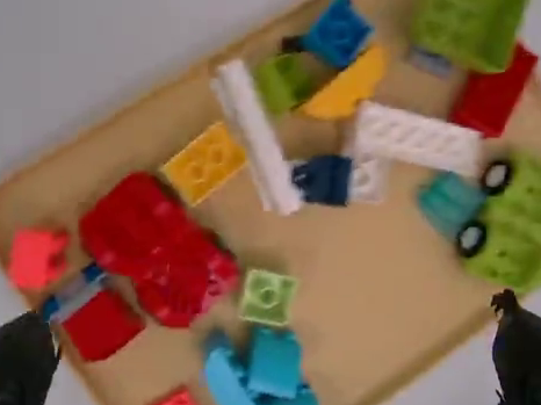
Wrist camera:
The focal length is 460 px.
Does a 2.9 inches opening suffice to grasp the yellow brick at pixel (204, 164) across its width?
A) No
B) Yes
B
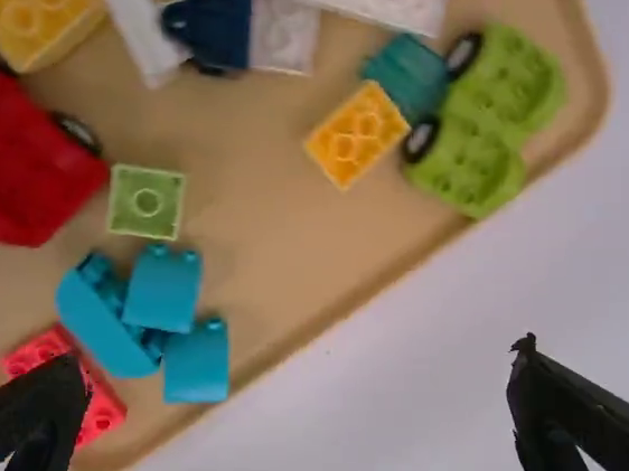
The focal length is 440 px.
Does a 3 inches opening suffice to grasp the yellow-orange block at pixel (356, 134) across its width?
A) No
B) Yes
B
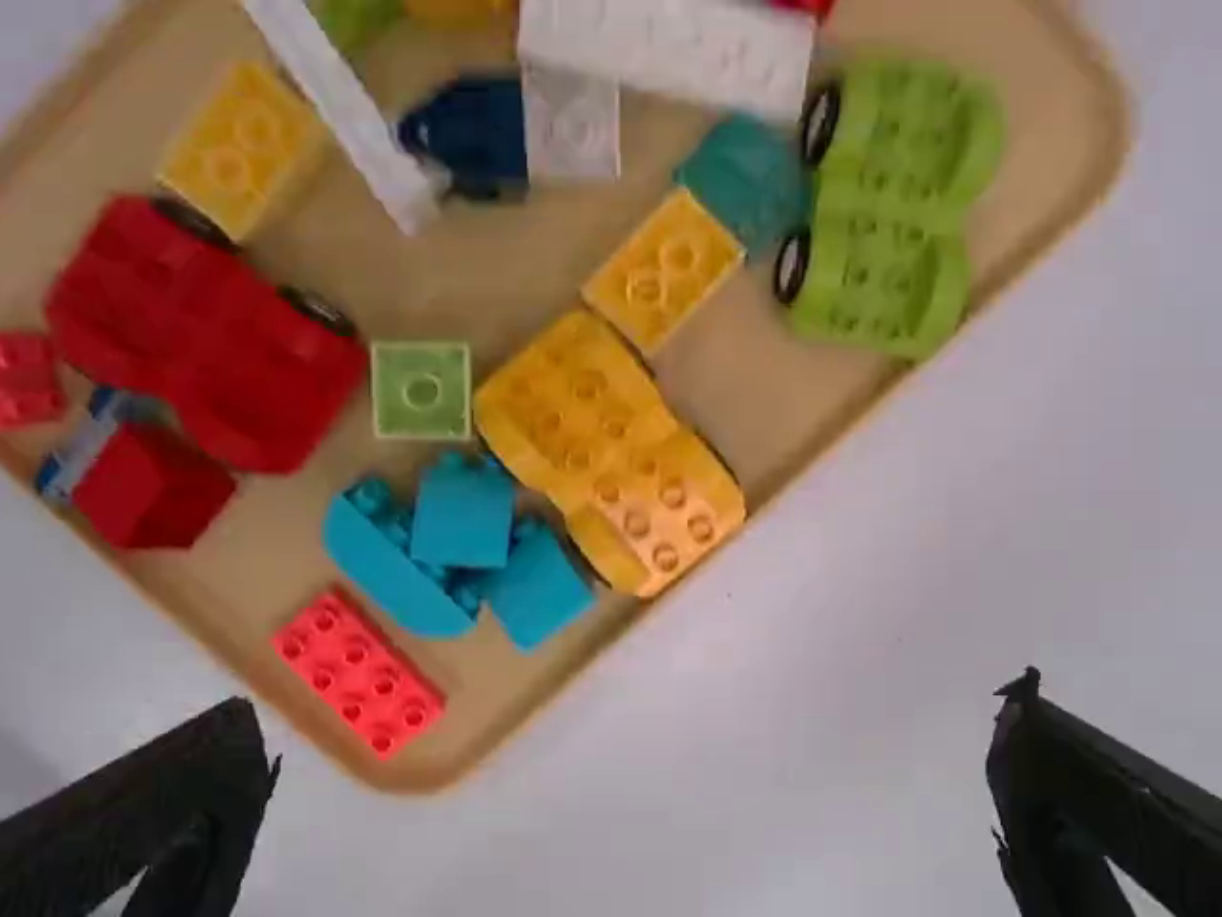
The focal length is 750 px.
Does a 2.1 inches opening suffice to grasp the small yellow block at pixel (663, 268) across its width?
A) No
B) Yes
B
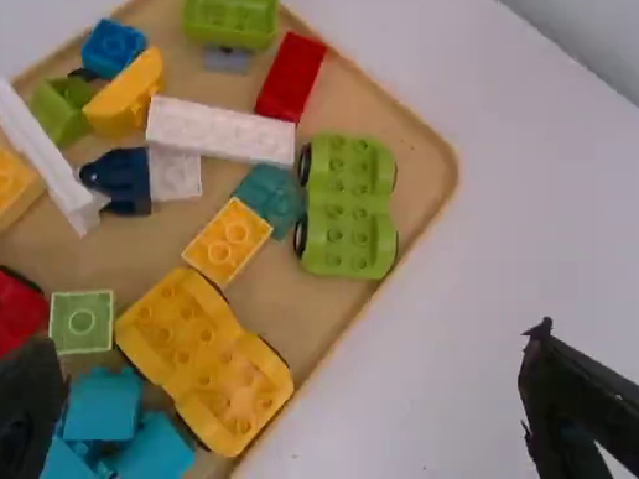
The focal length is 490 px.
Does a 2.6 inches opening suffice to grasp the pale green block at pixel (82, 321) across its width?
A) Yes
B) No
A
